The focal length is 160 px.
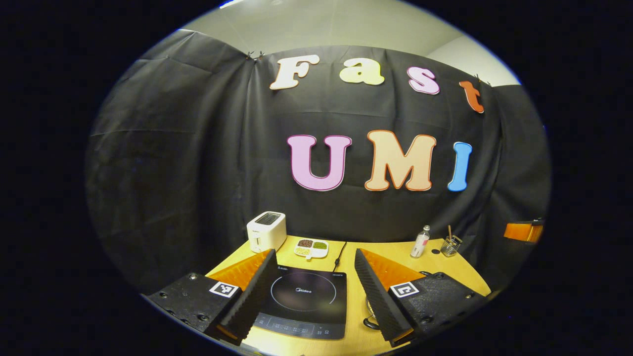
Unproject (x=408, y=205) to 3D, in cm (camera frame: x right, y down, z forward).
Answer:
(44.1, 13.1, 66.4)

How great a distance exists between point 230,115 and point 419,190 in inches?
42.49

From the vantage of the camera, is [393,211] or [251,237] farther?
[393,211]

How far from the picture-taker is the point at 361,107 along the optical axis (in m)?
0.648

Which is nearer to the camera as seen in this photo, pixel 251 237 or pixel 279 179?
pixel 251 237

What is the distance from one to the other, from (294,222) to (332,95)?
76.7cm

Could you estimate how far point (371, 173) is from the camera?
680 mm

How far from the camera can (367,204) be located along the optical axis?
708 millimetres

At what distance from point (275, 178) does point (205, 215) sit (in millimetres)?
439

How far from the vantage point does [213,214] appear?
70.9 centimetres

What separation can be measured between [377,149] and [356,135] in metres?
0.120

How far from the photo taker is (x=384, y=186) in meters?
0.666

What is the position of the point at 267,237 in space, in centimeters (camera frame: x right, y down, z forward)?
(-19.7, 25.5, 57.5)

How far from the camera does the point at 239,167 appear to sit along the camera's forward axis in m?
0.813

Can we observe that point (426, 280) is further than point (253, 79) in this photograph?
No

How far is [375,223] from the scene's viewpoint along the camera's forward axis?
714 mm

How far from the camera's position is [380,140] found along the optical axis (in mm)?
639

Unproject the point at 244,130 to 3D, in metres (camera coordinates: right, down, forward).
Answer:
(-0.414, -0.332, 0.795)

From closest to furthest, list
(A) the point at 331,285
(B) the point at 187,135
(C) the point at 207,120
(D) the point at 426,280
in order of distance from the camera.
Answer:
1. (D) the point at 426,280
2. (A) the point at 331,285
3. (B) the point at 187,135
4. (C) the point at 207,120

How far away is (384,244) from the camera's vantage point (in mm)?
689

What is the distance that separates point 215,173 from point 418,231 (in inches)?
44.36

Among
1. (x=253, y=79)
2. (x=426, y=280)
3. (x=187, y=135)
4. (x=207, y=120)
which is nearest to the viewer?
(x=426, y=280)

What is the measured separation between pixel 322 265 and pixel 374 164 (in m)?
0.535
